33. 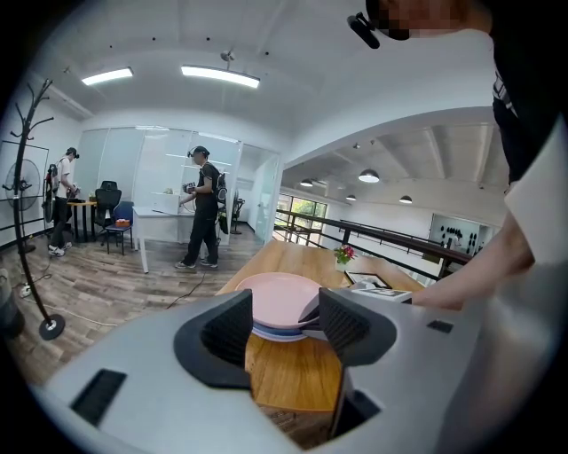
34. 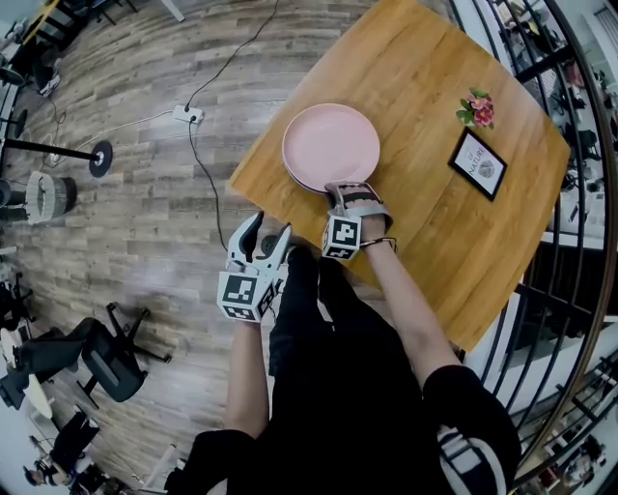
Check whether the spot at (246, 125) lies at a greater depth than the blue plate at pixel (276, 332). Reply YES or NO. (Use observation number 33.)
YES.
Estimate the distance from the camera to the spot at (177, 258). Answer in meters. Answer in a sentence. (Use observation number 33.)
The distance between the lens and the spot at (177, 258) is 1.80 metres.
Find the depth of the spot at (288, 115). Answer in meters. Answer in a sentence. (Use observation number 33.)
The spot at (288, 115) is at a depth of 2.77 metres.
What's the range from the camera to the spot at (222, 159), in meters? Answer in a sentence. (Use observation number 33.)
Seen from the camera, the spot at (222, 159) lies at a depth of 2.49 metres.
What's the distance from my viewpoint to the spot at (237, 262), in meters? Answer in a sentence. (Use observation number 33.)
The scene depth at the spot at (237, 262) is 2.19 metres.
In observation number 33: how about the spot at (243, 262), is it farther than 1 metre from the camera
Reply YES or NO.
YES.
